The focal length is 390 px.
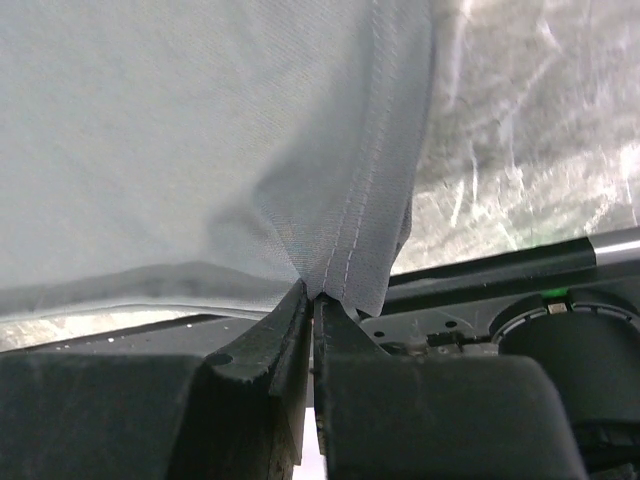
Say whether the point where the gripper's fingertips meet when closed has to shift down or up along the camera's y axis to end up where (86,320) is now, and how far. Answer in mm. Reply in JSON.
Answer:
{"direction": "down", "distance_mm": 41}

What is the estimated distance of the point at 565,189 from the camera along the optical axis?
15.6cm

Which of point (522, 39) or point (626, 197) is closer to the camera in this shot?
point (522, 39)

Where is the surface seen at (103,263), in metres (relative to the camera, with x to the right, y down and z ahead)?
(-0.133, 0.015, 0.230)

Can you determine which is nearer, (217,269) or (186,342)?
(217,269)

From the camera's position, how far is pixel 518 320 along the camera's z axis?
0.18m

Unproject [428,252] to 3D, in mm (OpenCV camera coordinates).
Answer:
(49, 7, 190)

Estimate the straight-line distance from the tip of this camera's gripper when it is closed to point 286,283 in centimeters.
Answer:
5.9

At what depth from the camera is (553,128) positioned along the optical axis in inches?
5.54

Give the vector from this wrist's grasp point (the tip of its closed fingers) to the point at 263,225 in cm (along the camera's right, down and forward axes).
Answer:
(-2.5, -2.4, 3.7)

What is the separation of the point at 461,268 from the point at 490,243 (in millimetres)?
20

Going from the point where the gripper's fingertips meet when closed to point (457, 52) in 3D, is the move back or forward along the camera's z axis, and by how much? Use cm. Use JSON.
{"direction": "back", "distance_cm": 2.0}

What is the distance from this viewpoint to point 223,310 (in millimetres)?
234

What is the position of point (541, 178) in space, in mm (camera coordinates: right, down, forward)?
(85, -24, 155)

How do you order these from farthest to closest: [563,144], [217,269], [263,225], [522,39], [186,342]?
[186,342], [217,269], [263,225], [563,144], [522,39]

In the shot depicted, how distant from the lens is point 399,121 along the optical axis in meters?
0.14

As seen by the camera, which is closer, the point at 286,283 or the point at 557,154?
the point at 557,154

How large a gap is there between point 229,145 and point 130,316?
6.61 inches

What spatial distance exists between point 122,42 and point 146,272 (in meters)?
0.13

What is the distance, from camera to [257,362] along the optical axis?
0.07 metres

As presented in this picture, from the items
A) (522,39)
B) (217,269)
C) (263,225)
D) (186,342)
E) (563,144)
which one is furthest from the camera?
(186,342)

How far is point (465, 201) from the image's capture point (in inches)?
6.59

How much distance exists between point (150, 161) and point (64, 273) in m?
0.12

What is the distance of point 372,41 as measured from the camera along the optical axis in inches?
5.07

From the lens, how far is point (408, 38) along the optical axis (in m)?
0.13

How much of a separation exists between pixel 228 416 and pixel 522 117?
14.1cm

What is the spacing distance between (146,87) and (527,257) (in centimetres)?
18.1
